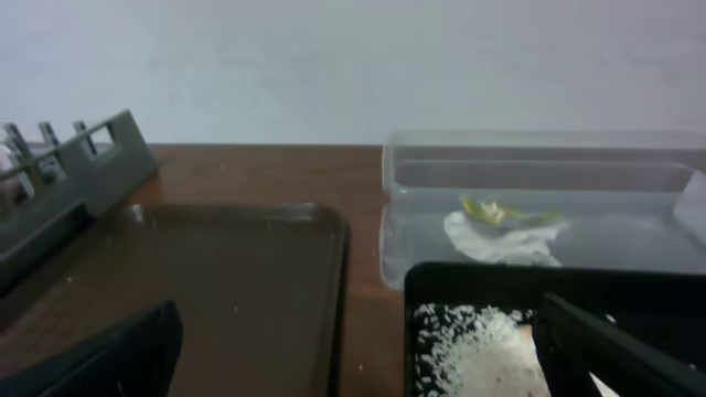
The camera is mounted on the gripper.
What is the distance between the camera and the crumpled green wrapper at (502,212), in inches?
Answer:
12.8 inches
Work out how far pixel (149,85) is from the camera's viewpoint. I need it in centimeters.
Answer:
60.9 centimeters
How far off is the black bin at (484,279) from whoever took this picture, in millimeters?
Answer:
292 millimeters
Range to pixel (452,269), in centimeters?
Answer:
29.3 centimeters
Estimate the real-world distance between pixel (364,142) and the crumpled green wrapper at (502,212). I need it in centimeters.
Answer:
32.6 centimeters
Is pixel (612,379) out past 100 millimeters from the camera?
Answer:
no
